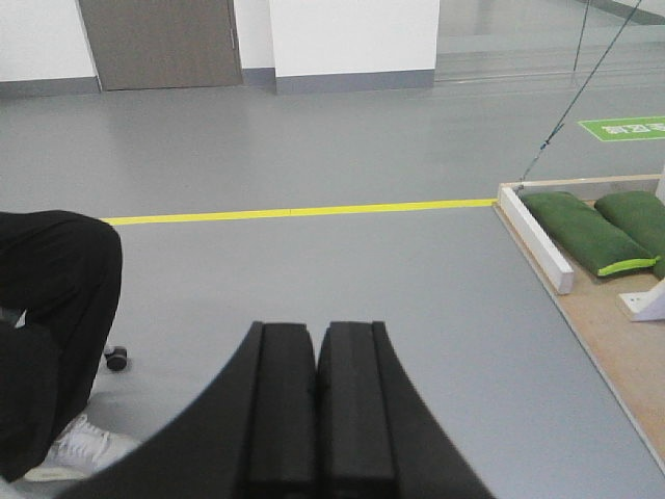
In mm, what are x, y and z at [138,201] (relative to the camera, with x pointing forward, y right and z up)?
(2135, -743, 107)

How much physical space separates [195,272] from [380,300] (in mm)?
612

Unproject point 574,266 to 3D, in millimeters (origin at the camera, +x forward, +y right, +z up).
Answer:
(1565, 775, -120)

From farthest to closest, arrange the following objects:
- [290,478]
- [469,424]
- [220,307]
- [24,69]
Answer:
[24,69] → [220,307] → [469,424] → [290,478]

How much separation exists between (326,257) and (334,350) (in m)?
1.597

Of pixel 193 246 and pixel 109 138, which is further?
pixel 109 138

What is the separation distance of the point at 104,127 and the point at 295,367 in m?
3.090

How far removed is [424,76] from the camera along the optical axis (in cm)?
313.7

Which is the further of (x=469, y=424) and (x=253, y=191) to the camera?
(x=253, y=191)

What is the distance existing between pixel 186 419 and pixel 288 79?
3197 millimetres

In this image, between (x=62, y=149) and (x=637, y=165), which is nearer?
(x=637, y=165)

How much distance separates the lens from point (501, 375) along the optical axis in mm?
1250

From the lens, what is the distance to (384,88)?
3.175 meters

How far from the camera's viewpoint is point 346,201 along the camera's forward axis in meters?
2.032

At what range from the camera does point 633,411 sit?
112.9cm

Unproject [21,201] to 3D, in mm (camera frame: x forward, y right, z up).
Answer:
(2197, -1257, 110)

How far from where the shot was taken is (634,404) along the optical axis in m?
1.142

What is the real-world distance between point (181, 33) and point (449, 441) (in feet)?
11.485

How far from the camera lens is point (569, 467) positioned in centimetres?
104.2

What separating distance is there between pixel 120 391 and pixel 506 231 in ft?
4.272

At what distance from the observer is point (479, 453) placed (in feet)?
3.543

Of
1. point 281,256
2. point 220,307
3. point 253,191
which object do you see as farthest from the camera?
point 253,191

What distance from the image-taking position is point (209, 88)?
338.1 cm
